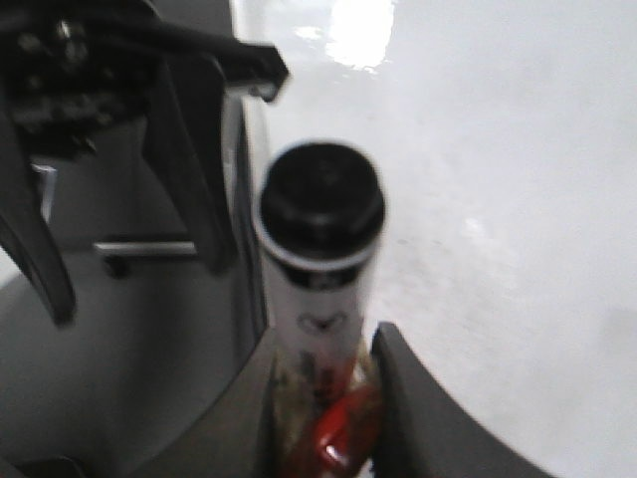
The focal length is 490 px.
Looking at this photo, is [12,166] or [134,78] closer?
[12,166]

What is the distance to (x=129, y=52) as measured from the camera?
169 millimetres

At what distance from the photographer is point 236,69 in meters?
0.190

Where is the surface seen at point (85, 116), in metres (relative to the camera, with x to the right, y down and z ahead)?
(-0.087, -0.041, 0.180)

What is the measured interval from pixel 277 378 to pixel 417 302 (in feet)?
0.618

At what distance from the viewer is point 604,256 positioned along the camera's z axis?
22.5cm

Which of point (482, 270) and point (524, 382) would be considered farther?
point (482, 270)

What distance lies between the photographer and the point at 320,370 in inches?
3.56

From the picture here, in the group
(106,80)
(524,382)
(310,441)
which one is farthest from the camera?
(524,382)

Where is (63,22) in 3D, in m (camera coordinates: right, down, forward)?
(-0.081, -0.064, 0.153)

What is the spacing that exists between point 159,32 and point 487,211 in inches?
7.38

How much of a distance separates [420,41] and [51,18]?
275 mm

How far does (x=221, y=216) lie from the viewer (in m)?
0.154

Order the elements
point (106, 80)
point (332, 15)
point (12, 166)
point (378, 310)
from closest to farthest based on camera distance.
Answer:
point (12, 166)
point (106, 80)
point (378, 310)
point (332, 15)

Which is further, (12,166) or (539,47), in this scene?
(539,47)

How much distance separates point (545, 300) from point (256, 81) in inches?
6.53

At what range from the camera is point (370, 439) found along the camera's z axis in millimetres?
91

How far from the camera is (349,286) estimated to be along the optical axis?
74 millimetres

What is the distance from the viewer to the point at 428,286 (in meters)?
0.272

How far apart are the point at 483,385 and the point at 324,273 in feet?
0.634

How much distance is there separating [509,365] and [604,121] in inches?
5.24

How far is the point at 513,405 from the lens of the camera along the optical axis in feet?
0.728

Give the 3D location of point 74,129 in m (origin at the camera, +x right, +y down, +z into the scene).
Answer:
(-0.093, -0.037, 0.185)
